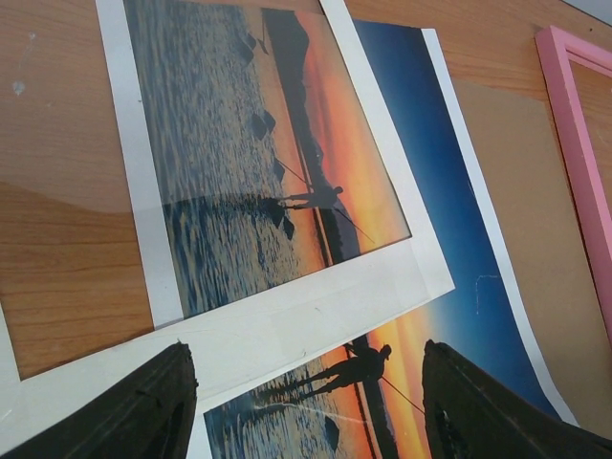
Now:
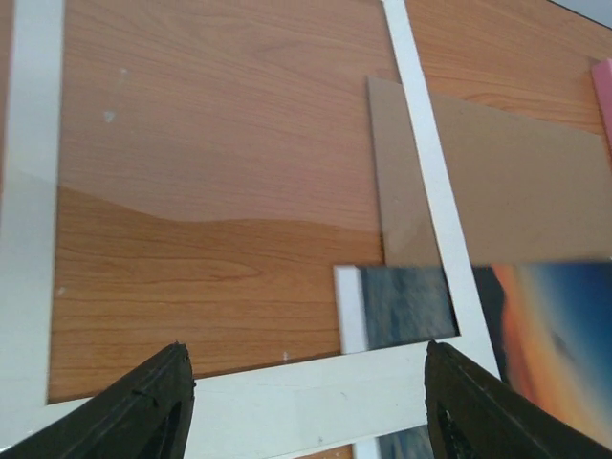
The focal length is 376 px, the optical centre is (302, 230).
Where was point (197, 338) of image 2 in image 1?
[136, 325]
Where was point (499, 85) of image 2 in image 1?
[447, 52]
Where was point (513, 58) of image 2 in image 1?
[460, 24]
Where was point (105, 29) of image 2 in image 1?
out of view
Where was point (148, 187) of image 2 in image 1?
[71, 167]
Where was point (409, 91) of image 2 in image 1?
[356, 58]
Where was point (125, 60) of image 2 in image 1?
[34, 23]
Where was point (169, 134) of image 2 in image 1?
[93, 107]
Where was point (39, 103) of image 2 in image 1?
out of view
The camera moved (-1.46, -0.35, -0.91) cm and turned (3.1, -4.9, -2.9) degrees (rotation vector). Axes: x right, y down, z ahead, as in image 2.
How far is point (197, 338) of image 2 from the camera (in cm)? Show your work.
In image 1: (136, 325)
Lens distortion: small
Without the rotation = (136, 325) rotated by (-3.1, 4.9, 2.9) degrees = (166, 336)
Parallax in x = 166 - 197 = -31 px
Pixels from centre = 166 - 302 = -136 px
Depth = (focal length × move right - pixels from centre × move ahead) / parallax = (376 × (-1.46) - (-136) × (-0.91)) / (-31) = (-548.96 - 123.76) / (-31) = -672.72 / (-31) = 21.7 cm
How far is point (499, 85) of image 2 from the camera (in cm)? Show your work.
In image 1: (447, 52)
Lens distortion: small
Without the rotation = (447, 52) rotated by (-3.1, 4.9, 2.9) degrees = (490, 78)
Parallax in x = 490 - 499 = -9 px, too small to triangulate
Depth by eye ≈ 38.3 cm
